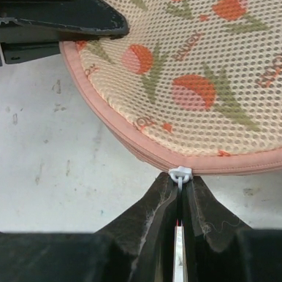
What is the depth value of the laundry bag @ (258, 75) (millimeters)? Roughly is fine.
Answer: The photo places the laundry bag @ (258, 75) at a depth of 147mm.
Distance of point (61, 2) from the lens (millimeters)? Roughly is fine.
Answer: The range from the camera to point (61, 2) is 200mm.
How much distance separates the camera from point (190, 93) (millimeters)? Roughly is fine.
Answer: Along the camera's viewing axis, point (190, 93) is 159mm out.
